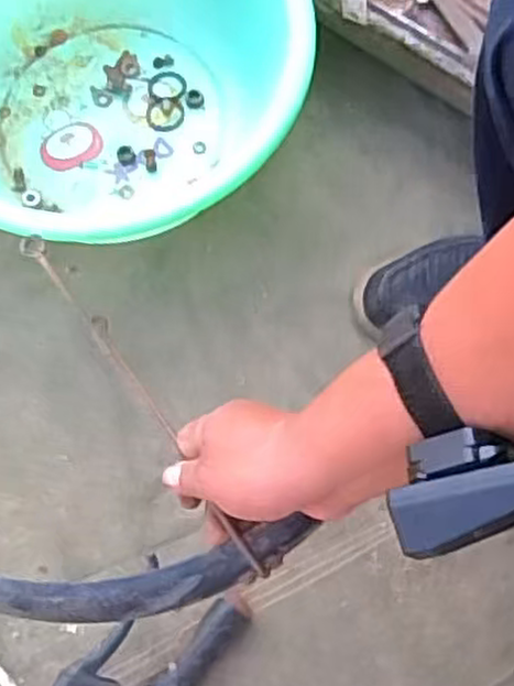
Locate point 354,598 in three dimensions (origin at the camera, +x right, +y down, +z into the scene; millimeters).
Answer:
(77, 207, 659)

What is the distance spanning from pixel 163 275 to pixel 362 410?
1.306ft

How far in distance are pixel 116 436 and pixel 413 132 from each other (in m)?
0.401

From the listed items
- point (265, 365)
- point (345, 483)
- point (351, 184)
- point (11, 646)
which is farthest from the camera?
point (351, 184)

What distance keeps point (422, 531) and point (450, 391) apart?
0.062m

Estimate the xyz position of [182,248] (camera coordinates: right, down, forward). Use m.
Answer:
(-0.071, -0.086, 0.760)

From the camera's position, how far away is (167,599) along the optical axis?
1.658 feet

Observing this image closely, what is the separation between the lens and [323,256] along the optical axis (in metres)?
0.768

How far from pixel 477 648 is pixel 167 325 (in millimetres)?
366

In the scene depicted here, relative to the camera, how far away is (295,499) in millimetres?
426

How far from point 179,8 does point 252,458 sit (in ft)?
1.733

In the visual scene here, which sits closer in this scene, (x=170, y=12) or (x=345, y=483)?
(x=345, y=483)

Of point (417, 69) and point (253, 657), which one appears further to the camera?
point (417, 69)

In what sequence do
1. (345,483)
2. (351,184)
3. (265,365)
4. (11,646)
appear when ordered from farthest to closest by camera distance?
(351,184) → (265,365) → (11,646) → (345,483)

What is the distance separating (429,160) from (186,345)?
294 millimetres

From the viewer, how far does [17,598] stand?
51.5cm

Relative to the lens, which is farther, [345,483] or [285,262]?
[285,262]

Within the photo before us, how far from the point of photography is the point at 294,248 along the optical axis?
30.23 inches

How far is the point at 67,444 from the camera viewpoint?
0.680 metres

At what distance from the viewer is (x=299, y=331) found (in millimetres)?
733

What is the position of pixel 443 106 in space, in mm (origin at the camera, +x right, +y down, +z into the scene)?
(173, -221, 805)

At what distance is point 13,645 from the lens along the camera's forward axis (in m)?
0.633

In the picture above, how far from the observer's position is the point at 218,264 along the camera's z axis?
75.4cm
